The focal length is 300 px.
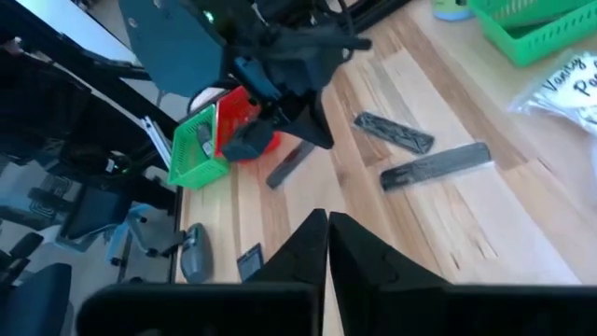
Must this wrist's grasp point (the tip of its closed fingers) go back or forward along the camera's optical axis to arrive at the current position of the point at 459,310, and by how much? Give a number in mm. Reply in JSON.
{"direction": "back", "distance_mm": 74}

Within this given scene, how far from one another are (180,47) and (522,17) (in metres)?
0.45

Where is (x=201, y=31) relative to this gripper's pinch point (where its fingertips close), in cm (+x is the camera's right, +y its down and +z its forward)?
(-7.2, -10.7, 8.3)

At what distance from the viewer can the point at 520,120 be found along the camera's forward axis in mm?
341

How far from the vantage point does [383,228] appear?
0.36 meters

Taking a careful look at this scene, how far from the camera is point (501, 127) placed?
350 millimetres

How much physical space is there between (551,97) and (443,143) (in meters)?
0.11

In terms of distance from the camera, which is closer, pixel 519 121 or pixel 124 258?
pixel 519 121

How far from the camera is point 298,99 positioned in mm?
307

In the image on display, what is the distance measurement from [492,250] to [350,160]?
20.8 centimetres

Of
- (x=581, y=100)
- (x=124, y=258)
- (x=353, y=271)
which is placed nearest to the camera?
(x=353, y=271)

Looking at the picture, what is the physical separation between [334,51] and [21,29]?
0.52 m

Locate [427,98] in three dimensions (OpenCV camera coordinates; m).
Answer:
(0.181, -0.099, 0.423)

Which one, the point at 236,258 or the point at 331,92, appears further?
the point at 331,92

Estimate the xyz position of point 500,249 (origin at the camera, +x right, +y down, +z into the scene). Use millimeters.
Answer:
(196, 78, 292)

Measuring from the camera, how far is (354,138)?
1.493ft

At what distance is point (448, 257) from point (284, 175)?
0.27m

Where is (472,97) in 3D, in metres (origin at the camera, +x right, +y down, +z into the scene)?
(0.224, -0.093, 0.388)

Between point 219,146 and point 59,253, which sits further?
point 59,253

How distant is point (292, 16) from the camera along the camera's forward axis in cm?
54.8

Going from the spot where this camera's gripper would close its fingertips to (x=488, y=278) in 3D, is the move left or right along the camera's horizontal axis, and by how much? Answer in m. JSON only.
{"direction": "right", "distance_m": 0.170}

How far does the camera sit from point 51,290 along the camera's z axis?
1.29 meters

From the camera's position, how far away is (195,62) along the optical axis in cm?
20.4

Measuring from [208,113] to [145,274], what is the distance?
1641 millimetres

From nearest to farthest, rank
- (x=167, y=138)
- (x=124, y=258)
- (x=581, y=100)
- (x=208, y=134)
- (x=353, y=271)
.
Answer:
1. (x=353, y=271)
2. (x=581, y=100)
3. (x=208, y=134)
4. (x=167, y=138)
5. (x=124, y=258)

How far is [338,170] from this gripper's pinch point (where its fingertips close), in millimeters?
338

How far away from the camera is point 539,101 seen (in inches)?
12.71
